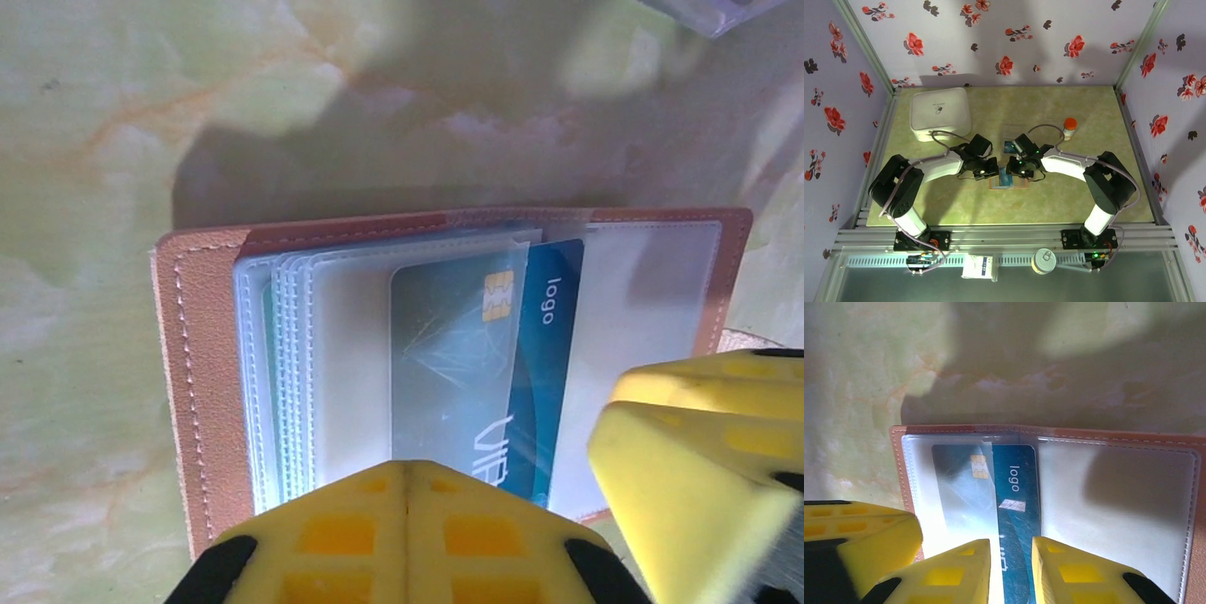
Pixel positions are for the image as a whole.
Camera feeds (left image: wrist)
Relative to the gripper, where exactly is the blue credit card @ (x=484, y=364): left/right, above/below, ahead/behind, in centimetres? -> 1.7 cm to the right / 0.6 cm up / 2.2 cm forward.
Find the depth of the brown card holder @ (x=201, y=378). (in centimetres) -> 8.9 cm.
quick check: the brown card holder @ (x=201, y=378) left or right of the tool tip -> Left.
